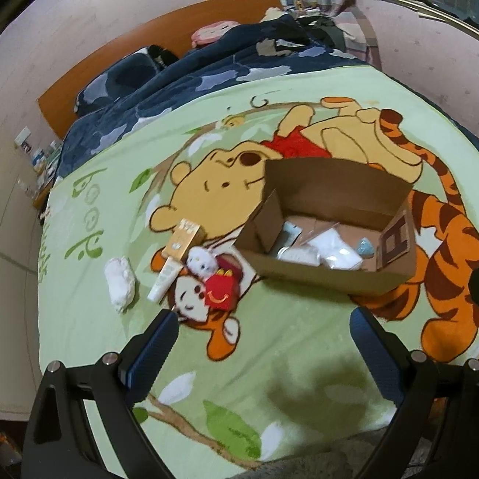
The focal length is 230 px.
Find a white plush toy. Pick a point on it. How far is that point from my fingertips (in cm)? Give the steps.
Where the fingertips would meet: at (264, 306), depth ~ 13.1 cm
White plush toy: at (203, 262), depth ~ 40.1 cm
Forward = object depth - fingertip depth = 40.1 - 13.1 = 27.0 cm
Right of the fingertips ~ -11.1 cm
Down from the fingertips ~ -0.7 cm
Total distance = sqrt(forward**2 + right**2 + down**2) = sqrt(27.0**2 + (-11.1)**2 + (-0.7)**2) = 29.2 cm
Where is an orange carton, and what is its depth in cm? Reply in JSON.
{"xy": [182, 240], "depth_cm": 42.8}
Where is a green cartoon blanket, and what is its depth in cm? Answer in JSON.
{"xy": [278, 369], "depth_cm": 34.4}
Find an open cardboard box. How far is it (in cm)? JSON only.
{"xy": [330, 273], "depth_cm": 28.0}
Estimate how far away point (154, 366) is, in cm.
8.0
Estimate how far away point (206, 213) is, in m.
0.493
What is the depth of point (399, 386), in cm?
5.7
